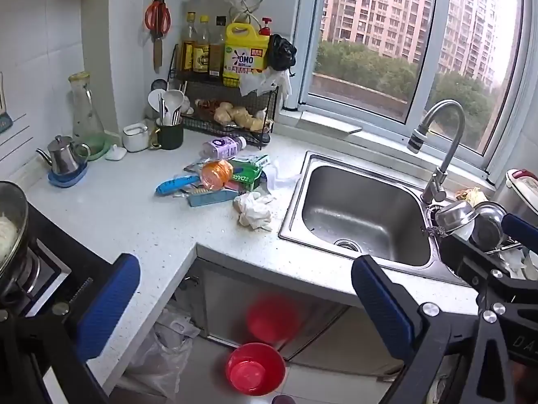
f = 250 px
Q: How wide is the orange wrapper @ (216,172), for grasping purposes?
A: 7.2 centimetres
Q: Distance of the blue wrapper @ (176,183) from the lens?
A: 56.8 centimetres
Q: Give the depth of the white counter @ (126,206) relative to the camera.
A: 53.2 centimetres
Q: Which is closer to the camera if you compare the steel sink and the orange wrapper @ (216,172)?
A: the orange wrapper
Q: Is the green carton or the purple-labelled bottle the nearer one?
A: the green carton
